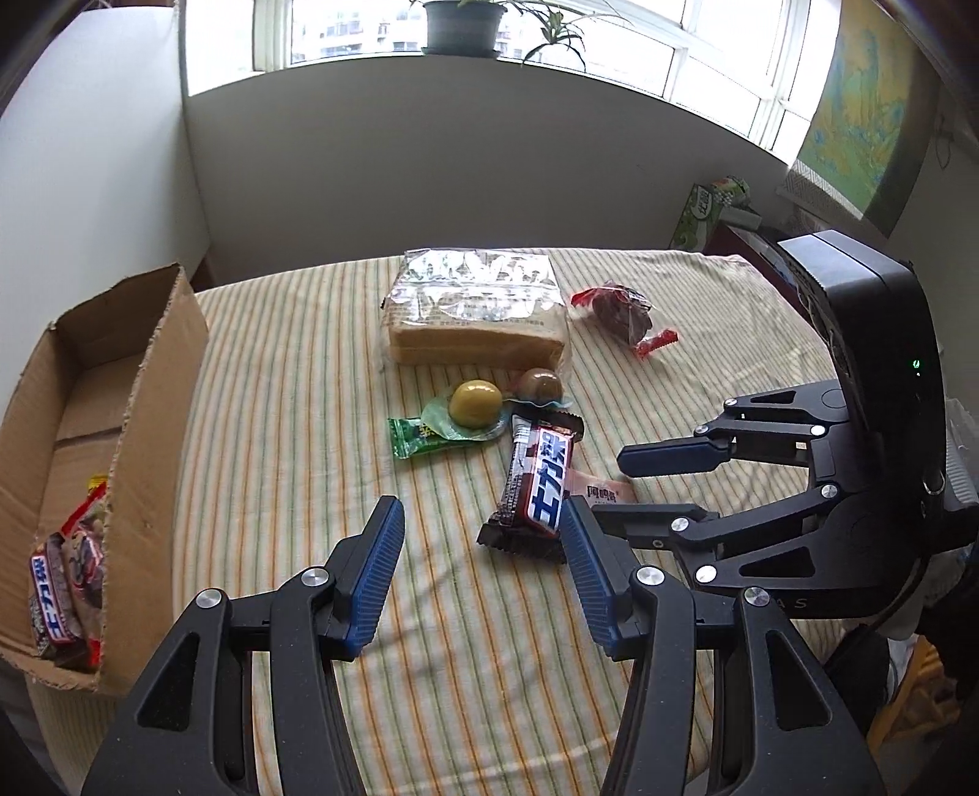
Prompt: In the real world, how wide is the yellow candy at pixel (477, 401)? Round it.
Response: It measures about 3 centimetres.

